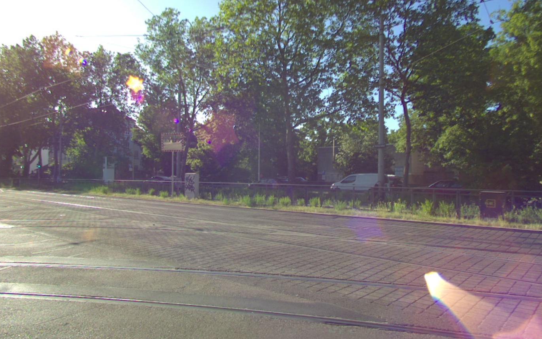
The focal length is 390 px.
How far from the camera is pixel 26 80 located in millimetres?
47498

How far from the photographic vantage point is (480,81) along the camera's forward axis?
21.9m

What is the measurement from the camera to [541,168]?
20.4m

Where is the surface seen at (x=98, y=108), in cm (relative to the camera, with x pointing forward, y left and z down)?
(5539, 2513, -859)

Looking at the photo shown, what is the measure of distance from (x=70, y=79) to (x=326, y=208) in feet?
152

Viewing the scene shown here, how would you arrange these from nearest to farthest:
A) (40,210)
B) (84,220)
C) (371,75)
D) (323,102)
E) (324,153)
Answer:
(84,220) < (40,210) < (371,75) < (323,102) < (324,153)

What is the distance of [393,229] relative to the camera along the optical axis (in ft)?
34.6

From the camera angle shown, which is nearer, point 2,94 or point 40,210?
point 40,210

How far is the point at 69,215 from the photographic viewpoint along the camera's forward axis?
44.6ft

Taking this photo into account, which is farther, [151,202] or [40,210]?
[151,202]

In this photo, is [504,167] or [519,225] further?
[504,167]

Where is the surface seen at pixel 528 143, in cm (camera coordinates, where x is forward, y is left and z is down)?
(1956, -1210, -122)

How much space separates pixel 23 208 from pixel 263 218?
11.0 metres

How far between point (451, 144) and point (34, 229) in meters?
34.8

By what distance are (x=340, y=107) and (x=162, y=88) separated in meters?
17.0

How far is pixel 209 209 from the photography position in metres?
16.8

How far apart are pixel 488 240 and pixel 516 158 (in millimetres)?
12456

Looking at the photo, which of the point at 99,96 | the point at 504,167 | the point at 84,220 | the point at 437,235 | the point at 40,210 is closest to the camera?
the point at 437,235

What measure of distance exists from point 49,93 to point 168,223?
43600mm

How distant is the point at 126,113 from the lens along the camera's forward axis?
165 ft

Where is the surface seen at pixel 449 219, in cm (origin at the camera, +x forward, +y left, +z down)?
(1237, -536, 146)

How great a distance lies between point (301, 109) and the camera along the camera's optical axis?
3370 cm

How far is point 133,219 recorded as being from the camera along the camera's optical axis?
12525 mm
